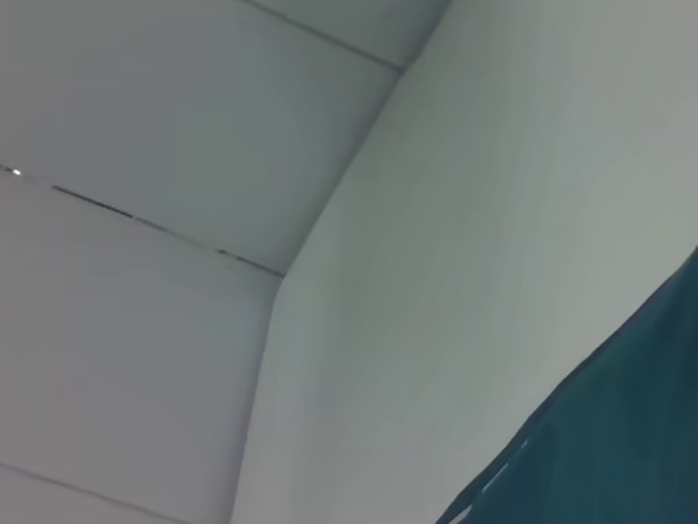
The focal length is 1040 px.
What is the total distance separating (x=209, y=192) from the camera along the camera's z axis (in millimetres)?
1310

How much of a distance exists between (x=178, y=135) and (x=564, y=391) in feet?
2.713

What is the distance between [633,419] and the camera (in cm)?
44.3

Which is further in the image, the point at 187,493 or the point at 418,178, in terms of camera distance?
the point at 187,493

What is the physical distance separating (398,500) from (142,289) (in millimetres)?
688

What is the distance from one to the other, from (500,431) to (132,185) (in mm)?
844

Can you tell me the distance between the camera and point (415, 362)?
75.5cm

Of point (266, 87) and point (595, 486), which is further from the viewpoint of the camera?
point (266, 87)

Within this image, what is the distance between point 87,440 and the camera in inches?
45.35

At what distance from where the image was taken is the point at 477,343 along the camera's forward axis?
2.143 feet

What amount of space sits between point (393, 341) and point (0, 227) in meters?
0.645

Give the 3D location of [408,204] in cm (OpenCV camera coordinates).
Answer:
(5.4, -5.1, 93.6)

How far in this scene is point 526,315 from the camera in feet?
1.952

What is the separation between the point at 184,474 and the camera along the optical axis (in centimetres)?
117.2

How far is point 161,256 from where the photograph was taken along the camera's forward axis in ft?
4.405

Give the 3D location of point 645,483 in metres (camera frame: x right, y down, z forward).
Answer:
(0.117, 0.087, 0.421)

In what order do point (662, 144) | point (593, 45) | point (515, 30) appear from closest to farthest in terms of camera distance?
point (662, 144) < point (593, 45) < point (515, 30)
